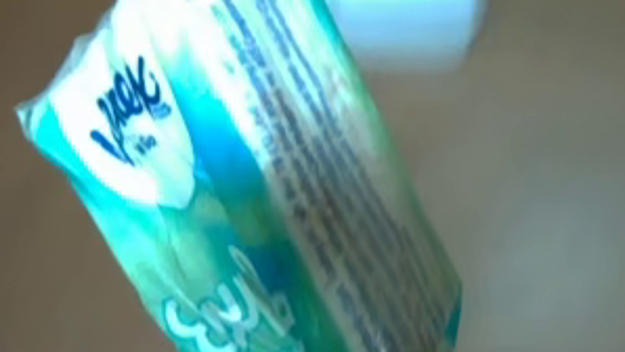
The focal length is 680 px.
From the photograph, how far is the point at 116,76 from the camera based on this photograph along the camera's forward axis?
8.7 cm

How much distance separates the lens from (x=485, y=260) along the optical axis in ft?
1.050

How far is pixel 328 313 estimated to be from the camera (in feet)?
0.265

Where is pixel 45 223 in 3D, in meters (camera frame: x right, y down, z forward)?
(-0.134, 0.023, 0.361)

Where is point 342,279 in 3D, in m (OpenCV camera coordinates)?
(0.004, 0.012, 0.082)

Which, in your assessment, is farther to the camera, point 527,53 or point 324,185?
point 527,53

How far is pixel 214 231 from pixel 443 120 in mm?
265

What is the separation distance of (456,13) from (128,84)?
0.240 m

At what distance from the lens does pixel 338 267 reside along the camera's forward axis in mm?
82

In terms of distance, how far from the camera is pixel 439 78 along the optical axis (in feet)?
1.123

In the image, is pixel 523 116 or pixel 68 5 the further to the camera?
pixel 68 5

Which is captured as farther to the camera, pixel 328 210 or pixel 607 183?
pixel 607 183

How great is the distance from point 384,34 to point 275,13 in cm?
23.6

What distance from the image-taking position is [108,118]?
9.0 centimetres

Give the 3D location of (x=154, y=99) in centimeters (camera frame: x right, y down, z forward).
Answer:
(-1.9, -0.9, 8.5)

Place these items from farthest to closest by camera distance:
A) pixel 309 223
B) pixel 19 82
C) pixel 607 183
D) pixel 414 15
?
pixel 19 82 → pixel 607 183 → pixel 414 15 → pixel 309 223

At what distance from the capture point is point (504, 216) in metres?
0.323

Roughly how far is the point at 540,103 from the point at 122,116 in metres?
0.281

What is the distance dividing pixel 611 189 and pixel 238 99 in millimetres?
282

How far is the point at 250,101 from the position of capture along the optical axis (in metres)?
0.081

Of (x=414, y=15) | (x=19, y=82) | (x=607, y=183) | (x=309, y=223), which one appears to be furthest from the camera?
(x=19, y=82)

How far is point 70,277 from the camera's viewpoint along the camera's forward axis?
35.3cm

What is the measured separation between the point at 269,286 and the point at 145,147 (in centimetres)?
2.3
